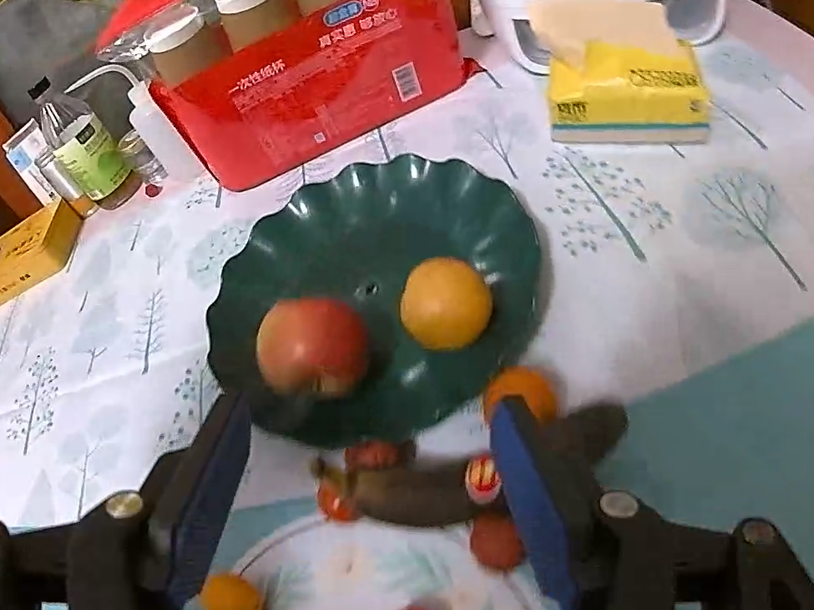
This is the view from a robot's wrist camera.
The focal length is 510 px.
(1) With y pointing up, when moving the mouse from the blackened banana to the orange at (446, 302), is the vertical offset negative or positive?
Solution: Positive
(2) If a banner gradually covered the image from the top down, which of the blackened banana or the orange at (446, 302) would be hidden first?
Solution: The orange
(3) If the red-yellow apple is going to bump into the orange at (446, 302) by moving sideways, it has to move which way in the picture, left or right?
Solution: Right
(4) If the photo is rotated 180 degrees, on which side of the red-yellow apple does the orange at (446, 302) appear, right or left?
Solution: Left
